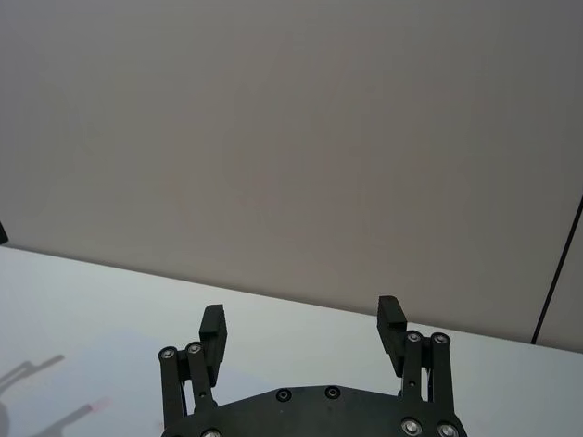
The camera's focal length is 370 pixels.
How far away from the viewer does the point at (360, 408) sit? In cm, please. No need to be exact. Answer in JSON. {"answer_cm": 10}
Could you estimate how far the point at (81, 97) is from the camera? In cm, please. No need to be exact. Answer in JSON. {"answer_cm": 48}
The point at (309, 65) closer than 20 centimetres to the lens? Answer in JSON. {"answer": false}
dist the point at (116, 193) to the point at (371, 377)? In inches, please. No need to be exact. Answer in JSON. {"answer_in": 16}
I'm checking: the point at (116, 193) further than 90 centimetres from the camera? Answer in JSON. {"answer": false}
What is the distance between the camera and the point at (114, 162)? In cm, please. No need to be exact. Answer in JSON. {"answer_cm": 50}
